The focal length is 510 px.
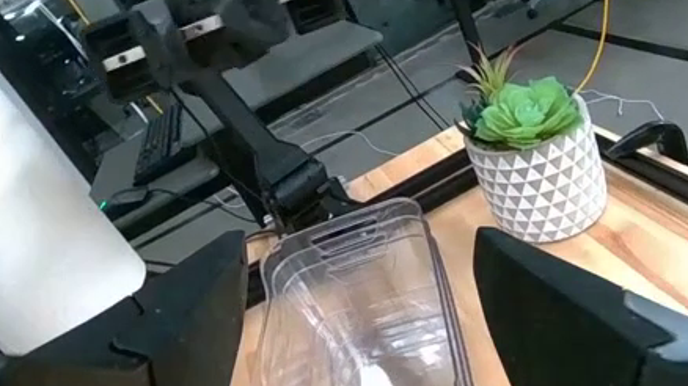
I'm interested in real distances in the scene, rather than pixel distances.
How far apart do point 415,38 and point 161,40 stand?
12.201 feet

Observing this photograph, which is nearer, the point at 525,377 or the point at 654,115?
the point at 525,377

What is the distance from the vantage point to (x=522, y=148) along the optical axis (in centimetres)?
53.7

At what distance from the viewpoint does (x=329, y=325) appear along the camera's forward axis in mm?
641

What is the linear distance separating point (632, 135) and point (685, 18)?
8.838 feet

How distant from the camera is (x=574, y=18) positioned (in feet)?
10.953

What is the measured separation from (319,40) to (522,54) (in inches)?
93.26

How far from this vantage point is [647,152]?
62.7 centimetres

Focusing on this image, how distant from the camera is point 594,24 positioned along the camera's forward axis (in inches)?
123.53

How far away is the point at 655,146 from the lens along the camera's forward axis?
0.625 meters

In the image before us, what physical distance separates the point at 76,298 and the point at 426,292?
1.253 ft

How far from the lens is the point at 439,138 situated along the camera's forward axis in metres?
0.894

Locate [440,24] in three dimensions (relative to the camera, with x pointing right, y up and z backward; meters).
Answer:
(0.728, 1.285, -3.851)

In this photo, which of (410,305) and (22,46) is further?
(22,46)

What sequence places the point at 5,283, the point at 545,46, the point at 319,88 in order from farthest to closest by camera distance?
the point at 545,46 → the point at 319,88 → the point at 5,283

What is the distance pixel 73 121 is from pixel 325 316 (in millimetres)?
3487

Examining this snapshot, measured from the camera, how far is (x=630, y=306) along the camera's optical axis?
74mm

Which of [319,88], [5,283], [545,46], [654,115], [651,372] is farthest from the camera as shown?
[545,46]

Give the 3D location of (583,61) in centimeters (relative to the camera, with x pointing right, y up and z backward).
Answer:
(130.7, 72.1, -282.0)

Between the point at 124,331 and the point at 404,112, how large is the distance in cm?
319.3

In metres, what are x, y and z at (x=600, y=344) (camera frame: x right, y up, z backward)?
(0.033, -0.020, -0.069)

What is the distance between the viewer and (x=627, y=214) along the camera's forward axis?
23.11 inches

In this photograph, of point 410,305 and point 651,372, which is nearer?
point 651,372
